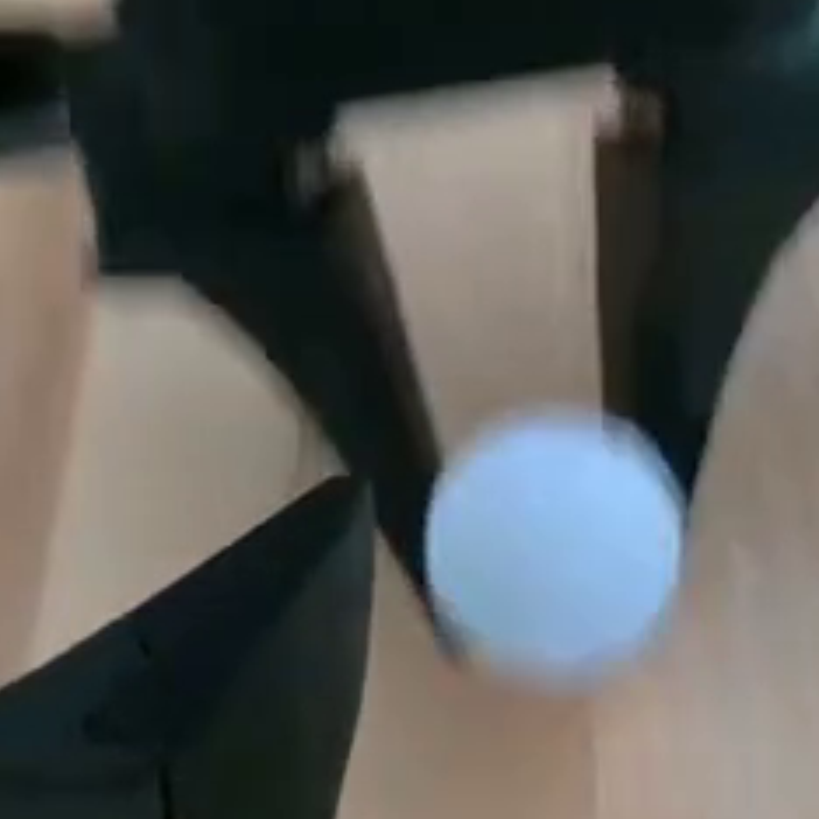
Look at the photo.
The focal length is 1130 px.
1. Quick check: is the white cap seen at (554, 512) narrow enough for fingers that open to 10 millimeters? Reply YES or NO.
NO
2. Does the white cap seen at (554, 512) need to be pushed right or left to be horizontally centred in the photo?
left
